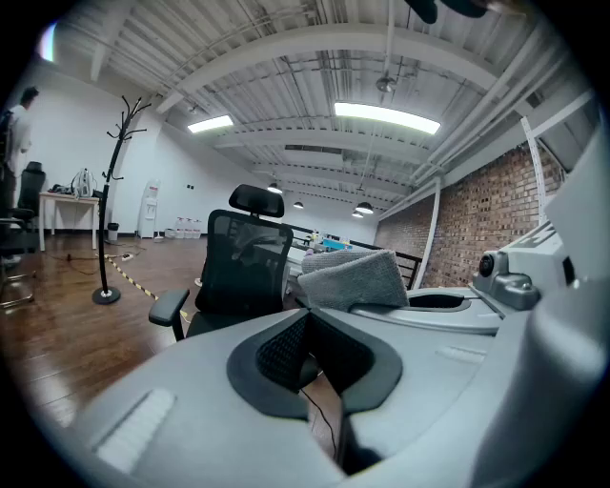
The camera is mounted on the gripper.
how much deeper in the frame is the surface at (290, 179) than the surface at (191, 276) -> 350 centimetres.
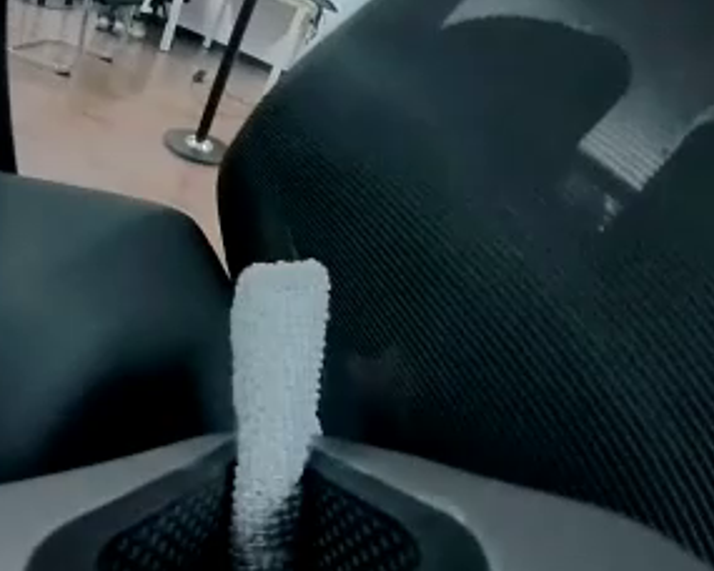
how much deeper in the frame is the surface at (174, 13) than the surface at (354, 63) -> 191 centimetres.
